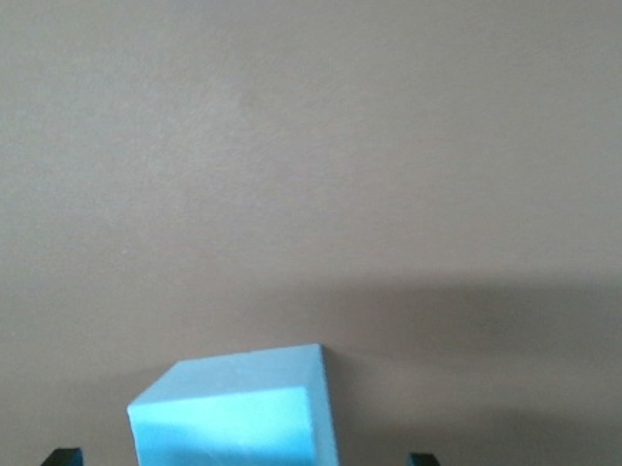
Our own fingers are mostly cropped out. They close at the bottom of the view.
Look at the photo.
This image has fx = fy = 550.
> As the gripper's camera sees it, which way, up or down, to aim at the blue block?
up
